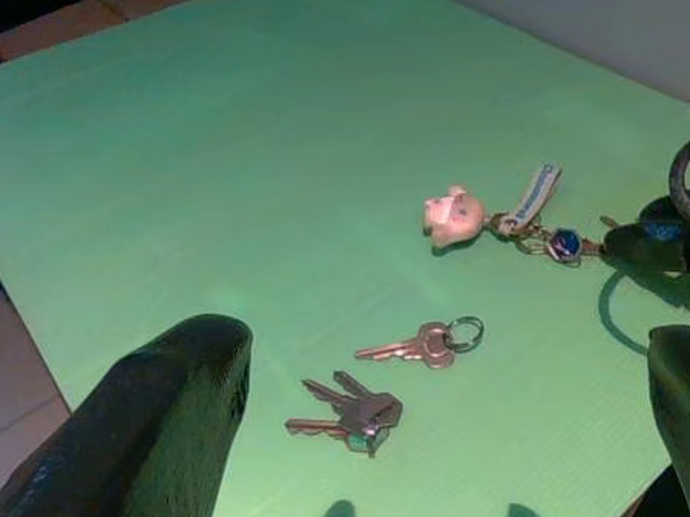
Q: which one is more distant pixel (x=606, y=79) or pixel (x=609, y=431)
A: Pixel (x=606, y=79).
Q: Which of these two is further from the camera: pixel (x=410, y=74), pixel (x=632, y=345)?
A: Pixel (x=410, y=74).
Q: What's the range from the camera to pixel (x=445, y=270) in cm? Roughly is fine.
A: Roughly 37 cm.
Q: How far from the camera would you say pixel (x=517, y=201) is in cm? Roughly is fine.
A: Roughly 40 cm.
